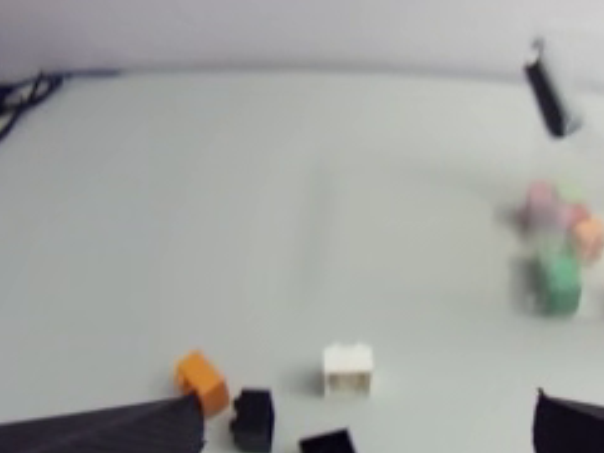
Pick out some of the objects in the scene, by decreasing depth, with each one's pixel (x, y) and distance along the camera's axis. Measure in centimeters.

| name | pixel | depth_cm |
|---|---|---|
| pink block | [542, 210] | 46.3 |
| green block | [559, 273] | 40.6 |
| white plastic block | [346, 368] | 36.0 |
| orange plastic block | [197, 376] | 34.9 |

